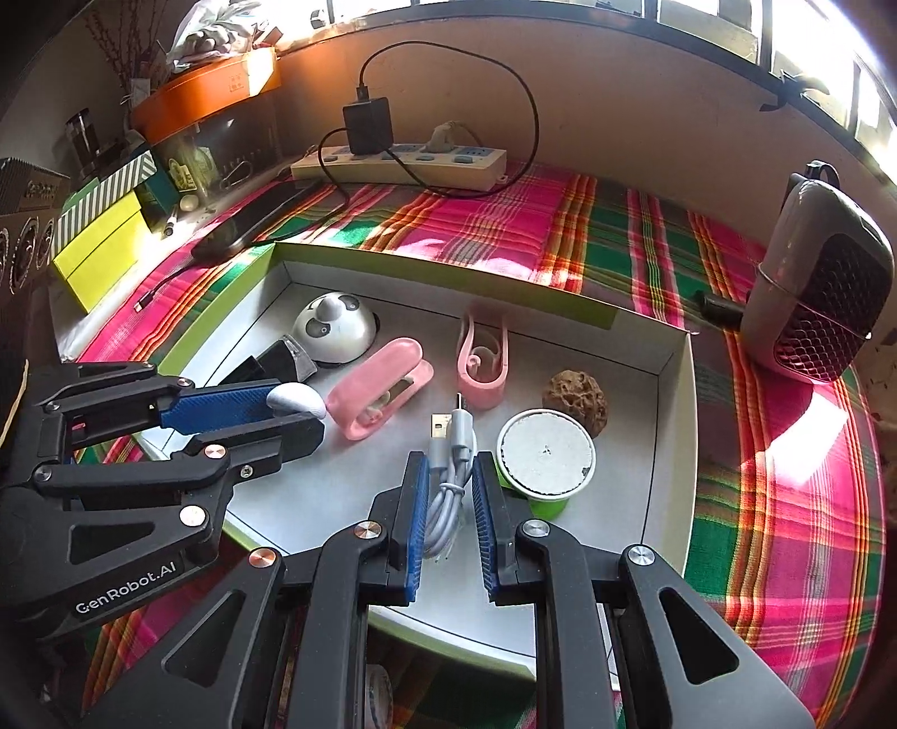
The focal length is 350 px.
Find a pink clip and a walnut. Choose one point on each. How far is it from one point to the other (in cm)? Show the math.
Pink clip: pixel (365, 398), depth ≈ 13.4 cm
Walnut: pixel (571, 393), depth ≈ 12.7 cm
Offset across the image ≈ 8.0 cm
Depth offset = 13.4 − 12.7 = 0.7 cm
Straight-line distance = √(offset across the image² + depth offset²) = √(8.0² + 0.7²) = 8.0 cm
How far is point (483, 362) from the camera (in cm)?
15.0
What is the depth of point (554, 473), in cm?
10.2
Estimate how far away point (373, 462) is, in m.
0.14
